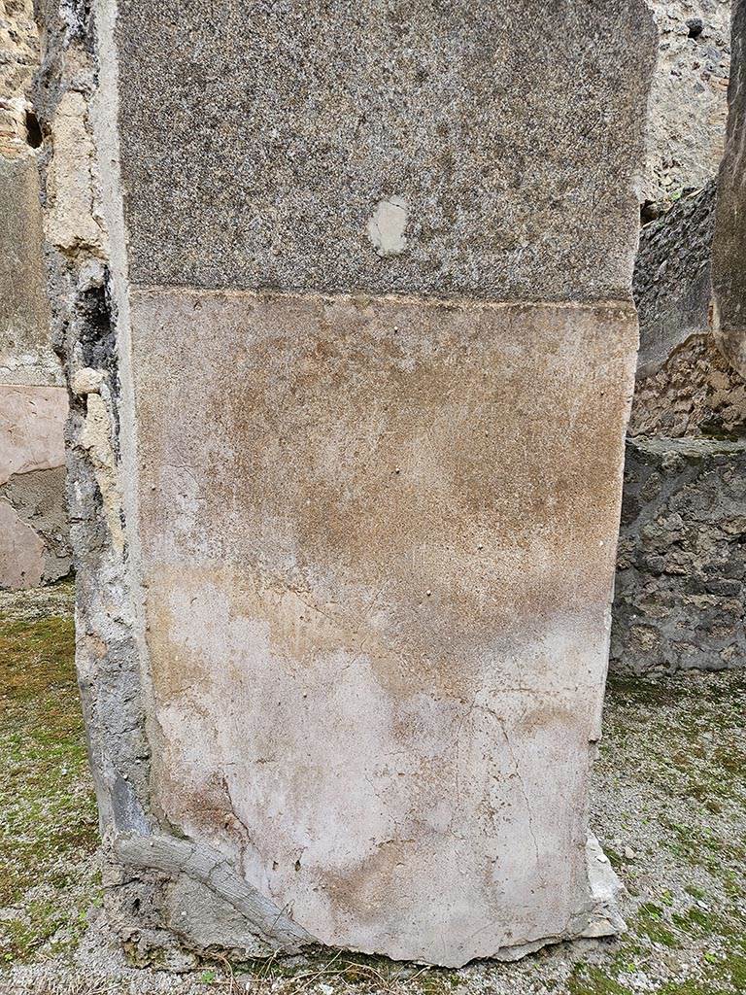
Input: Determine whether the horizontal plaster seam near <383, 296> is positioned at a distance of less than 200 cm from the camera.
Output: Yes.
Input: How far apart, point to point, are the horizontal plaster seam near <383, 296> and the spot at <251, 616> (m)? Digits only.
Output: 0.465
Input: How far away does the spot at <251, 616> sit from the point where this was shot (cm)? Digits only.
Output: 107.9
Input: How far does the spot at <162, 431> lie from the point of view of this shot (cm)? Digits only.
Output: 103.0
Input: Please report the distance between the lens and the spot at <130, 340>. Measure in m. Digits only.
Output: 1.011
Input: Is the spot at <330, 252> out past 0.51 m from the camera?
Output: Yes.
